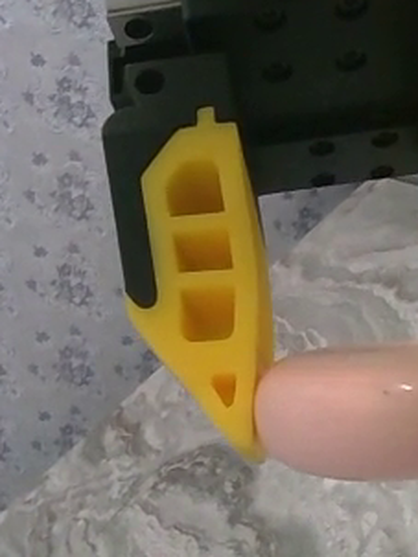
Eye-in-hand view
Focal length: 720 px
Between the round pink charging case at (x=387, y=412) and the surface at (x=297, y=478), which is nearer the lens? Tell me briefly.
The round pink charging case at (x=387, y=412), by the look of it.
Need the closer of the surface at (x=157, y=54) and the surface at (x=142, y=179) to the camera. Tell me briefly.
That's the surface at (x=142, y=179).
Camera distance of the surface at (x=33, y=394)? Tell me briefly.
Maybe 746 millimetres.
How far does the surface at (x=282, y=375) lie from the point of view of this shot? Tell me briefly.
126 millimetres from the camera.
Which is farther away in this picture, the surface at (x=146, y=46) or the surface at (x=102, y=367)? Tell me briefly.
The surface at (x=102, y=367), by depth.
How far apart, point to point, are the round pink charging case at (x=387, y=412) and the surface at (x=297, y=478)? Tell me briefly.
approx 388 millimetres
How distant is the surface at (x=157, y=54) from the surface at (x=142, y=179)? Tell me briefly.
39 millimetres or so.
